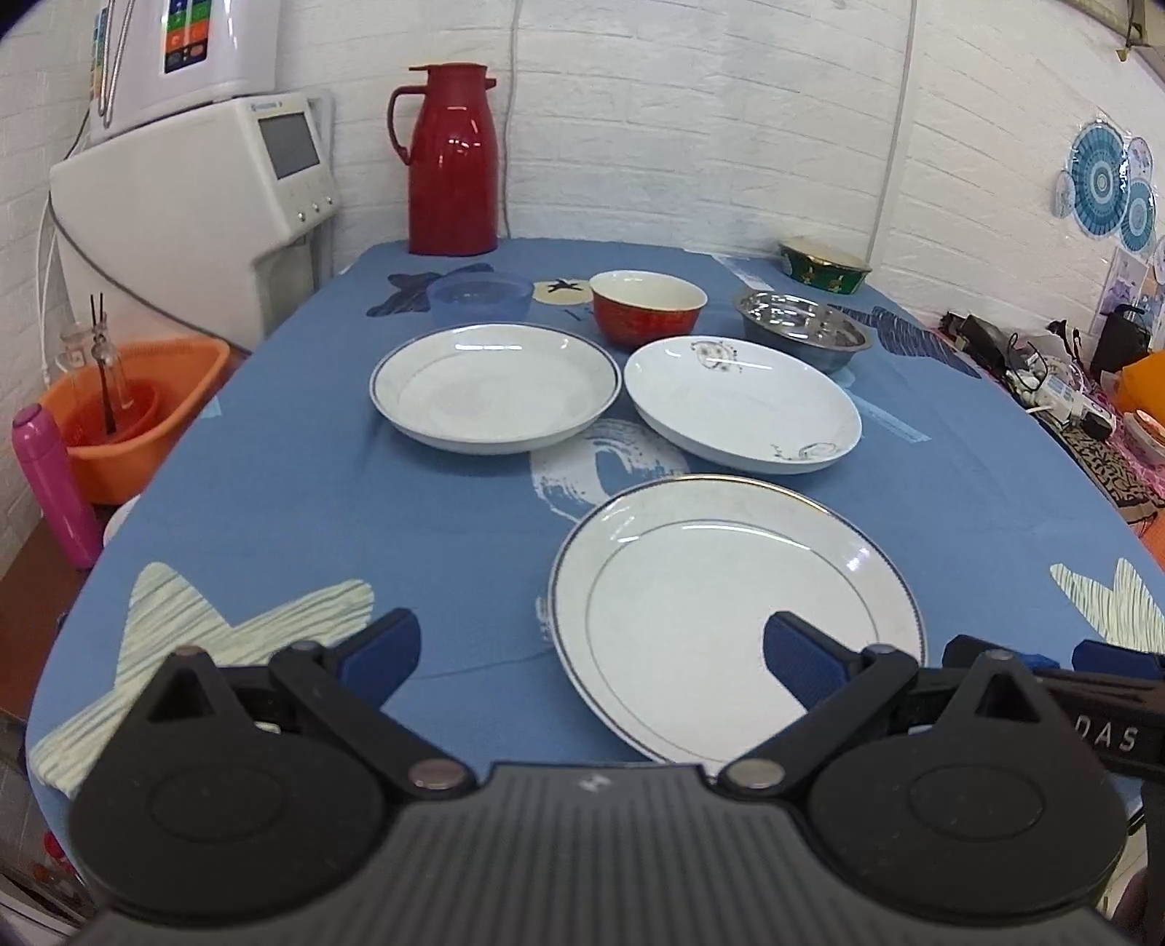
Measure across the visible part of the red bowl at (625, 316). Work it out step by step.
Real size ≈ 9.2 cm
Edge pixels: (594, 309), (701, 309)
Apparent size = 701 - 594 = 107 px
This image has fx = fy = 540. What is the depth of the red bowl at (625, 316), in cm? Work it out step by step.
Depth = focal length · real size / apparent size = 540 · 9.2 / 107 = 46.4 cm
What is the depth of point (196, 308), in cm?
57.9
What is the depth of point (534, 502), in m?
0.310
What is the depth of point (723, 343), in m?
0.449
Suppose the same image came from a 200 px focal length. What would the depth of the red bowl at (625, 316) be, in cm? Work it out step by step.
Depth = focal length · real size / apparent size = 200 · 9.2 / 107 = 17.2 cm
